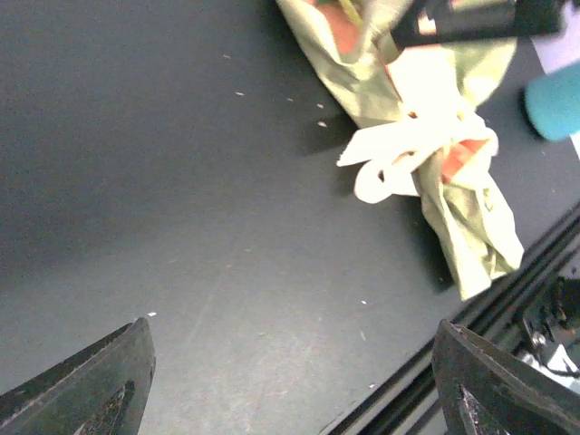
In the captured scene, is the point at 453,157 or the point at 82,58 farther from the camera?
the point at 453,157

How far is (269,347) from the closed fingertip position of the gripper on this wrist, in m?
0.17

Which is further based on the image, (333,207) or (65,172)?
(333,207)

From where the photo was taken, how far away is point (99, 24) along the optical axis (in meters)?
0.23

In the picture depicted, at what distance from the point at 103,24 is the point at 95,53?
0.02 meters

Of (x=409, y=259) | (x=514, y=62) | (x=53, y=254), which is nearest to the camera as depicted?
(x=53, y=254)

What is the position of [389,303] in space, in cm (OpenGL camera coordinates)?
(8.9, -7.5, -32.1)

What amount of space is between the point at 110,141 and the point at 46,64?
0.189 ft

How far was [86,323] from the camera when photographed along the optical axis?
7.99 inches

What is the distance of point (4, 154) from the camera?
0.648ft

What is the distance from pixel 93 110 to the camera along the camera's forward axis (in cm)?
22.5

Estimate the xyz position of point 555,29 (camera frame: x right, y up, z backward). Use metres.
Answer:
(0.114, 0.082, -0.151)

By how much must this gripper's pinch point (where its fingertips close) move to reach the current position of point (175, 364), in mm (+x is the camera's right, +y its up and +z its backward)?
(-74, -58, -127)

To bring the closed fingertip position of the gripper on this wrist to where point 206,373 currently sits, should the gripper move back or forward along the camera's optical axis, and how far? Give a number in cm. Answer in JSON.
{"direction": "forward", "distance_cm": 13.5}

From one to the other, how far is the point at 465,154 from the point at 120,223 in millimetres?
289

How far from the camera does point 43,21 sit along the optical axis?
0.720ft

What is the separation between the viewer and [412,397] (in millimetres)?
315

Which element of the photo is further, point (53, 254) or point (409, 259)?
point (409, 259)

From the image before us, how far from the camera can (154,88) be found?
0.809ft

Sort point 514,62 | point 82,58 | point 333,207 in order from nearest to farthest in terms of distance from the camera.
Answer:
point 82,58 < point 333,207 < point 514,62

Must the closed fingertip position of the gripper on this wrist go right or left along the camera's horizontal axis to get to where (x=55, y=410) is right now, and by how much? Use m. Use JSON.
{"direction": "left", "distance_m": 0.040}

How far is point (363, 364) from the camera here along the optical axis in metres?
0.30

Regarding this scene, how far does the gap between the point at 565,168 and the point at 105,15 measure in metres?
0.65

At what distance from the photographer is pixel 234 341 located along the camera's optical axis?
0.24m

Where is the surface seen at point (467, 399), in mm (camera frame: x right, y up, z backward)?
(40, -41, -79)

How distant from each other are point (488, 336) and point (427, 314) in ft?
0.33
